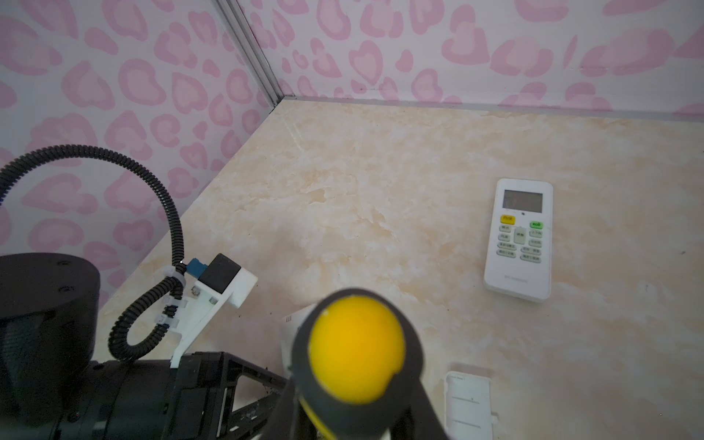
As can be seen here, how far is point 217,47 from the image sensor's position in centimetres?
53.7

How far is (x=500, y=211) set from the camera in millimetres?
276

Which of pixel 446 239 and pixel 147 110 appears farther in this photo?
pixel 147 110

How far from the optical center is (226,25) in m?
0.531

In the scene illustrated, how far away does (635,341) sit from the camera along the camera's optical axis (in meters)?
0.202

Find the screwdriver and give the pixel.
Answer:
(356, 348)

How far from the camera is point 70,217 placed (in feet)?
1.376

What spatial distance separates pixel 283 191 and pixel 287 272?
15.1 cm

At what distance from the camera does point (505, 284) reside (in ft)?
0.776

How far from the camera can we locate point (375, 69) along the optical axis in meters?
0.473

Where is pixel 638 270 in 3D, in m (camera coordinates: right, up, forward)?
(0.264, -0.042, 0.225)

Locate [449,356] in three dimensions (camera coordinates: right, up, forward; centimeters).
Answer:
(9.5, -12.1, 23.4)

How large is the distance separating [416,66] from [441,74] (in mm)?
45

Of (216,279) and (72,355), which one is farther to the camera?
(216,279)

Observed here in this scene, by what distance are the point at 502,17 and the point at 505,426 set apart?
43.4cm

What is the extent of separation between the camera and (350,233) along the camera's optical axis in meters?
0.342

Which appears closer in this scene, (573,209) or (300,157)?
(573,209)
